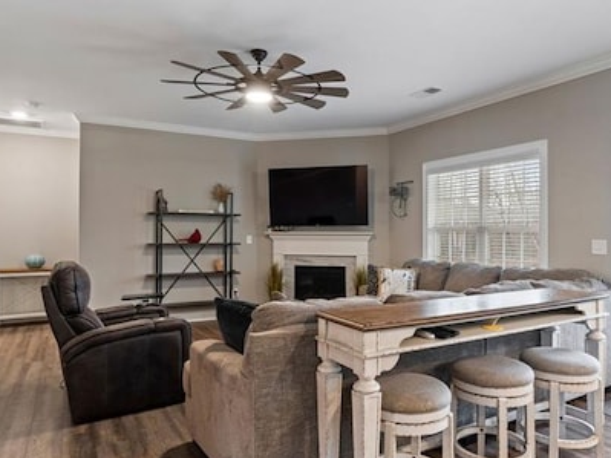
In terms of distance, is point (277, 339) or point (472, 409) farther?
point (472, 409)

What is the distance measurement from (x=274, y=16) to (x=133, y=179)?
3.82m

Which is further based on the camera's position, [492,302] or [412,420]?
[492,302]

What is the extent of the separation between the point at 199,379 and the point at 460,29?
9.63ft

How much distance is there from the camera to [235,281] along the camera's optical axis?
6.76m

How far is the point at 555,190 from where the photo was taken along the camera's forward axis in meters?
4.22

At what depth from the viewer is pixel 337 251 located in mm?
6499

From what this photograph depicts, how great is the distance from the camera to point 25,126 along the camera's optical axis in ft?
22.0

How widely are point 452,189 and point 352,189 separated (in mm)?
1404

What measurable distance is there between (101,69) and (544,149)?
415 centimetres

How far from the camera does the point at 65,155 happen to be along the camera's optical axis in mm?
7057

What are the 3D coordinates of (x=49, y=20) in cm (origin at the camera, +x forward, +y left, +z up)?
(332, 173, 143)

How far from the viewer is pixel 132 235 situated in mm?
6278

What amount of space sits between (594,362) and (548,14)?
2.25m

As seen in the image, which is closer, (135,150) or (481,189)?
(481,189)

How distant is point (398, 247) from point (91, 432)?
170 inches

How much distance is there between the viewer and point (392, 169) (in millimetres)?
6476

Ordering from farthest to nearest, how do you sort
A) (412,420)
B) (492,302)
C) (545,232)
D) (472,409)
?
(545,232)
(472,409)
(492,302)
(412,420)

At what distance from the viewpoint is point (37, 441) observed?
3016mm

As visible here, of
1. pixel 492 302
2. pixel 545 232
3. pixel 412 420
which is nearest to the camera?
pixel 412 420

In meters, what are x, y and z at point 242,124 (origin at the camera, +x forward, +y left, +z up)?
(6.36, 0.83, 1.41)

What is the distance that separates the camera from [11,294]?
666cm

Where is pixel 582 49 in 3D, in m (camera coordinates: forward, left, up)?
(3.56, -2.23, 1.44)
